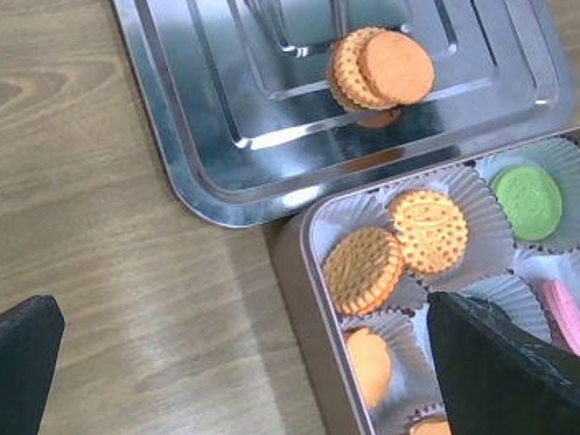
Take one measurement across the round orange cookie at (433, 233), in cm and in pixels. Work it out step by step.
Actual size ≈ 4.8 cm
Edge pixels: (418, 189), (446, 271)
Apparent size = √((446 - 418)² + (271 - 189)²) = 87 px
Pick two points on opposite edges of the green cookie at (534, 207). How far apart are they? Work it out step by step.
Actual size ≈ 4.5 cm
Edge pixels: (514, 167), (548, 235)
Apparent size = √((548 - 514)² + (235 - 167)²) = 76 px
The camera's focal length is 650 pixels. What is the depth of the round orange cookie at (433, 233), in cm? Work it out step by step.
Distance = focal length · actual size / apparent size = 650 · 4.8 / 87 = 35.9 cm
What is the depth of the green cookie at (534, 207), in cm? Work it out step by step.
Distance = focal length · actual size / apparent size = 650 · 4.5 / 76 = 38.5 cm
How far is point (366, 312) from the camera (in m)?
0.32
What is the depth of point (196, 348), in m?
0.33
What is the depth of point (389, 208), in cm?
35.9
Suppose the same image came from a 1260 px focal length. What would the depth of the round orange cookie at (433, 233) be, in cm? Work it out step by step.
Distance = focal length · actual size / apparent size = 1260 · 4.8 / 87 = 69.5 cm
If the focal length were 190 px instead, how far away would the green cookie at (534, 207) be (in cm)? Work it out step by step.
Distance = focal length · actual size / apparent size = 190 · 4.5 / 76 = 11.2 cm
